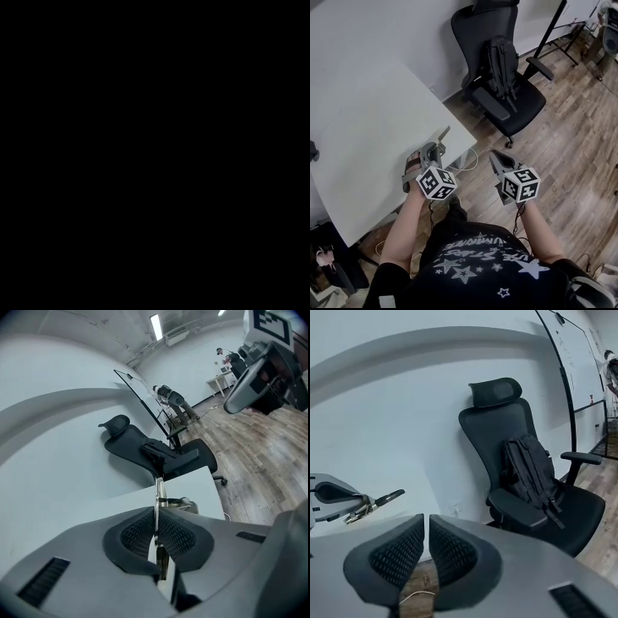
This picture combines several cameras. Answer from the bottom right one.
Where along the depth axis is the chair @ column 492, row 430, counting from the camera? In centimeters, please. 77cm or so.
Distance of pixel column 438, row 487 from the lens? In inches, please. I'd estimate 35in.
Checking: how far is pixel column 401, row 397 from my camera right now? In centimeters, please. Its depth is about 65cm.
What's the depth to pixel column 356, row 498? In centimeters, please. 19cm, roughly.
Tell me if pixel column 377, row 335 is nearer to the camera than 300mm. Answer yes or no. no
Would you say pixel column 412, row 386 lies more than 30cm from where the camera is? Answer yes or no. yes
